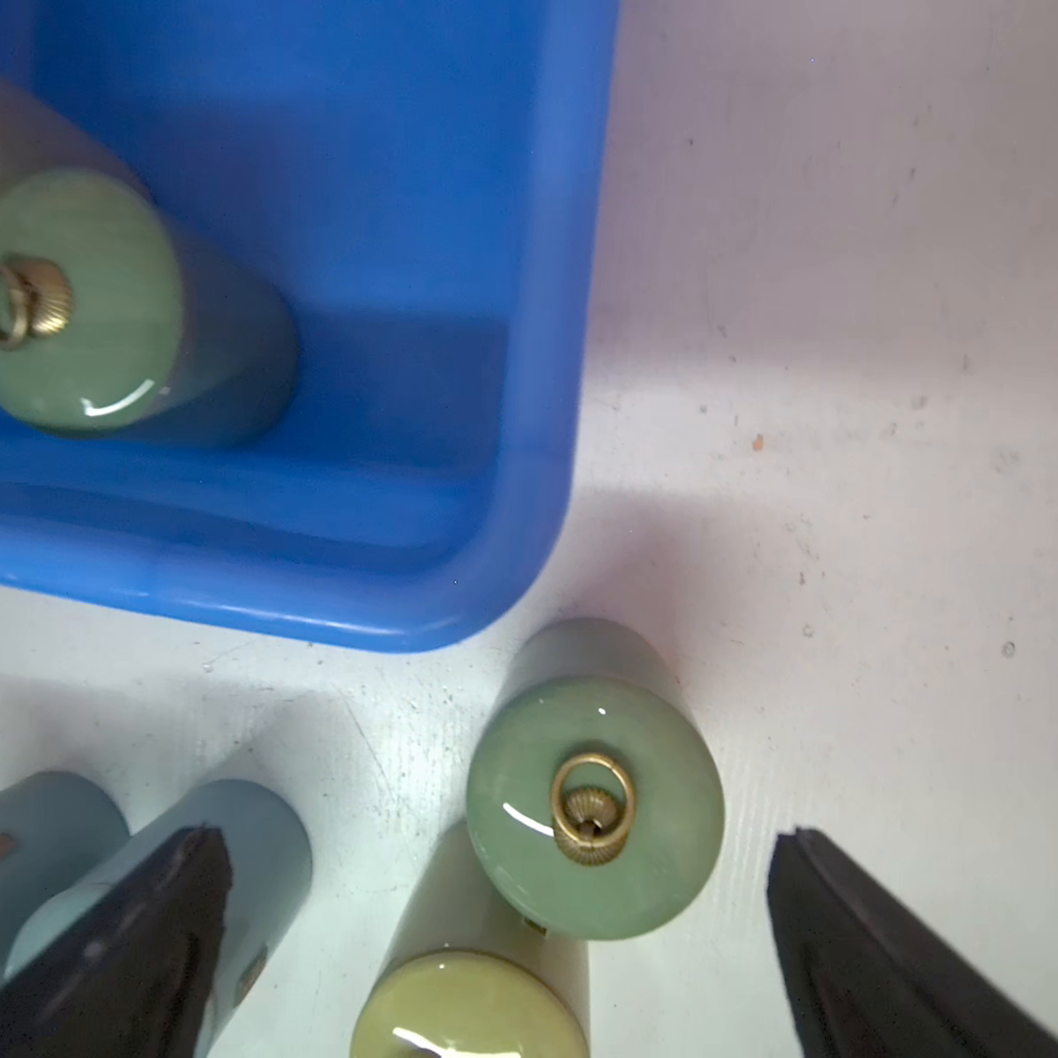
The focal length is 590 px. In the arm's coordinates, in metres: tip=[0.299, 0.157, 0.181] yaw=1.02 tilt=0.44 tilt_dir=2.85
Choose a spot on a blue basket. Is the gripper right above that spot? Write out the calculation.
Blue basket: at (376, 141)
Where the gripper would land: (549, 695)
Error right in the picture ≈ -0.082 m
Error up in the picture ≈ 0.203 m
Picture right, in the arm's axes = (cos(yaw), sin(yaw)) = (cos(1.02), sin(1.02)) = (0.523, 0.852)
Picture up, in the arm's axes = (-sin(yaw), cos(yaw)) = (-0.852, 0.523)
Move = error right × picture right + error up × picture up = -0.082 × (0.523, 0.852) + 0.203 × (-0.852, 0.523) = (-0.216, 0.036) m
New position = tip + move = (0.299, 0.157) + (-0.216, 0.036) = (0.083, 0.193) m
Length of the move = √((-0.216)² + 0.036²) = 0.219 m
Lined up (within 0.02 m)? 0.219 ≥ 0.02, so no
